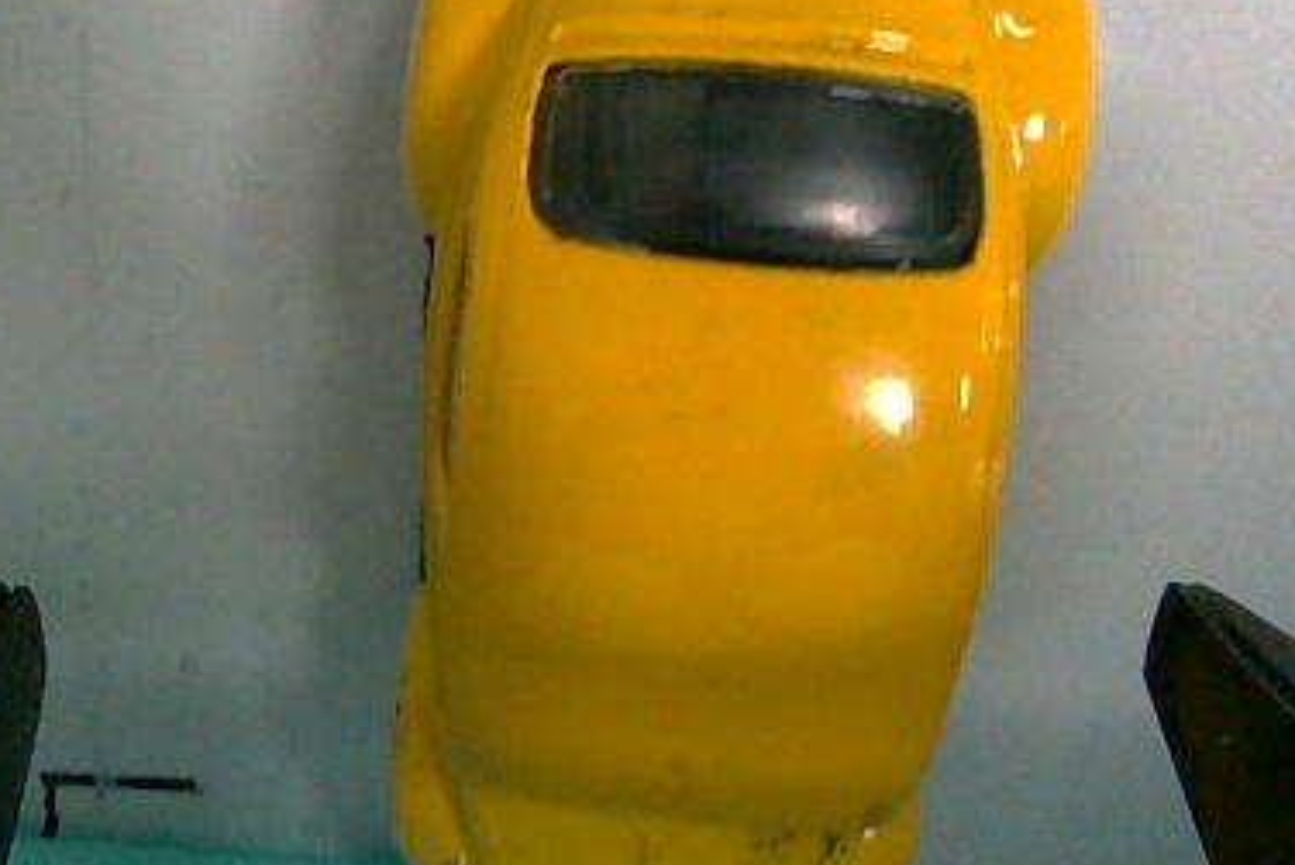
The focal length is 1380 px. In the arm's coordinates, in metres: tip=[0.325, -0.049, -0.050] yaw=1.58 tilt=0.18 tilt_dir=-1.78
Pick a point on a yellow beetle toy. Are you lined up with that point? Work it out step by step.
Yellow beetle toy: at (728, 460)
Going straight down, the gripper lands at: (570, 595)
Gap right in the picture ≈ 0.009 m
Gap up in the picture ≈ 0.022 m
Picture right, in the arm's axes = (cos(yaw), sin(yaw)) = (cos(1.58), sin(1.58)) = (-0.009, 1.000)
Picture up, in the arm's axes = (-sin(yaw), cos(yaw)) = (-1.000, -0.009)
Move = gap right × picture right + gap up × picture up = 0.009 × (-0.009, 1.000) + 0.022 × (-1.000, -0.009) = (-0.022, 0.009) m
Target = tip + move = (0.325, -0.049) + (-0.022, 0.009) = (0.303, -0.040) m
Distance to move = √((-0.022)² + 0.009²) = 0.024 m
Lined up (within 0.02 m)? 0.024 ≥ 0.02, so no
